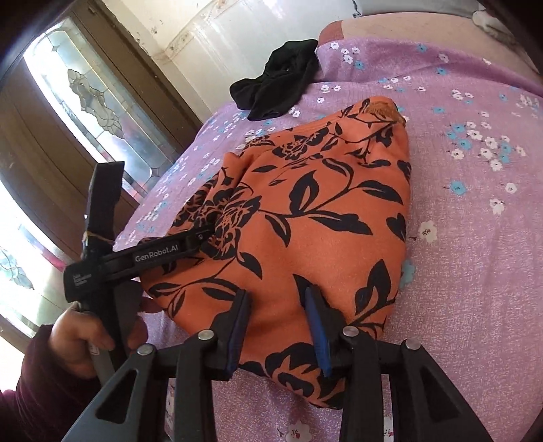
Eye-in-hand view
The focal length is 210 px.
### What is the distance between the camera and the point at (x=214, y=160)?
0.429 m.

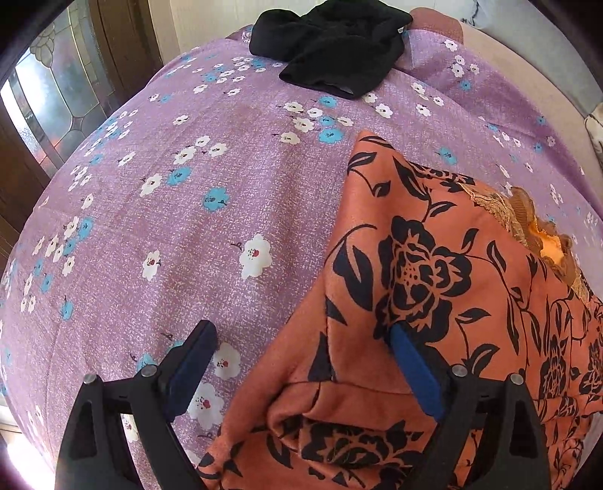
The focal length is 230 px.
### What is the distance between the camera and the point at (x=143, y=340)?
0.111 m.

